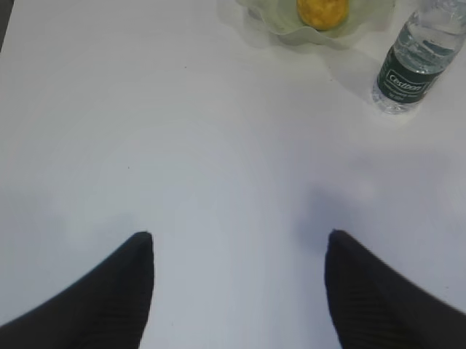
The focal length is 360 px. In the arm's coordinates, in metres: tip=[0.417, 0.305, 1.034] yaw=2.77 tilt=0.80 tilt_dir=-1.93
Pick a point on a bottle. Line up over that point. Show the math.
Bottle: at (429, 41)
Going straight down, the gripper lands at: (239, 303)
Gap right in the picture ≈ 0.182 m
Gap up in the picture ≈ 0.229 m
Picture right, in the arm's axes = (cos(yaw), sin(yaw)) = (cos(2.77), sin(2.77)) = (-0.932, 0.363)
Picture up, in the arm's axes = (-sin(yaw), cos(yaw)) = (-0.363, -0.932)
Move = gap right × picture right + gap up × picture up = 0.182 × (-0.932, 0.363) + 0.229 × (-0.363, -0.932) = (-0.253, -0.147) m
Goal = tip + move = (0.417, 0.305) + (-0.253, -0.147) = (0.164, 0.158) m
Length of the move = √((-0.253)² + (-0.147)²) = 0.293 m
Lined up already (within 0.02 m)? 0.293 ≥ 0.02, so no
